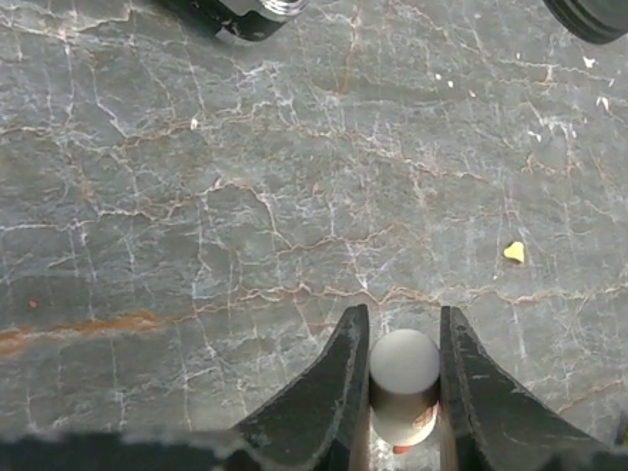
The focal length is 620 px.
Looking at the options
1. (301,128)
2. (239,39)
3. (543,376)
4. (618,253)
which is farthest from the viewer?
(618,253)

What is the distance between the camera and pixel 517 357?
264 millimetres

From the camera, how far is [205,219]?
20.4 cm

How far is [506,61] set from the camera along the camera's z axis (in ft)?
0.969

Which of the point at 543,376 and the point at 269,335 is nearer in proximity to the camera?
the point at 269,335

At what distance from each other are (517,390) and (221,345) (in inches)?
4.88

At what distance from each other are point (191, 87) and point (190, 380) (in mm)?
93

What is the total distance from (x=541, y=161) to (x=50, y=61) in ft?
0.711

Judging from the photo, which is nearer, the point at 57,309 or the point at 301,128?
the point at 57,309

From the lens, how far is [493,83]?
287 mm

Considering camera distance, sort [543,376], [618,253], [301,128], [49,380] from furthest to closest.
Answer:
1. [618,253]
2. [543,376]
3. [301,128]
4. [49,380]

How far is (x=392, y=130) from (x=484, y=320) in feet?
0.296

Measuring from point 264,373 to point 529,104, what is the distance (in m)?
0.191

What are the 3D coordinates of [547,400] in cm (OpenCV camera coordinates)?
(10.7, 7.6, 26.9)

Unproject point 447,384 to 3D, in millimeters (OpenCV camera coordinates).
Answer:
(21, 24, 96)

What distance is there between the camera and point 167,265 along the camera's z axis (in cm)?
19.5

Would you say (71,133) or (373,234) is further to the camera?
(373,234)

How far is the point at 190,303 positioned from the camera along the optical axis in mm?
196

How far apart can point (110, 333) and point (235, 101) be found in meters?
0.086

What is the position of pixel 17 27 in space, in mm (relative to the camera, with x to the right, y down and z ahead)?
(-81, -58, 187)

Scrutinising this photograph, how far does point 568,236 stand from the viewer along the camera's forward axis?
0.977 ft

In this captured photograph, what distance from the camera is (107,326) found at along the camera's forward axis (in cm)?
18.4

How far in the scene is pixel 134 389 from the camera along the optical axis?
0.605ft
